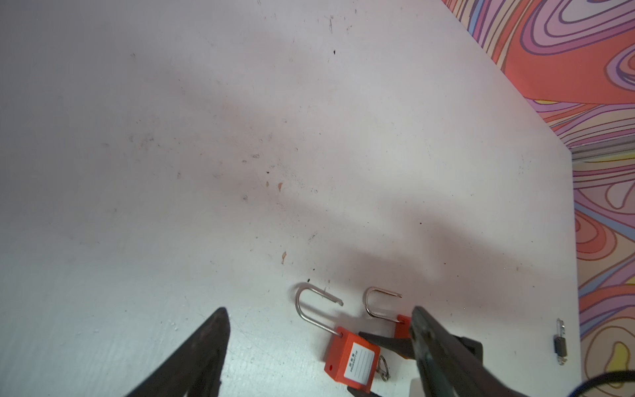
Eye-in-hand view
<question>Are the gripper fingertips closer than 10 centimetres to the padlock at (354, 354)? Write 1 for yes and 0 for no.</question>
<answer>0</answer>
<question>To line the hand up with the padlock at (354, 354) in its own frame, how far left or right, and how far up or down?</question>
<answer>right: 3.4 centimetres / down: 13.1 centimetres</answer>
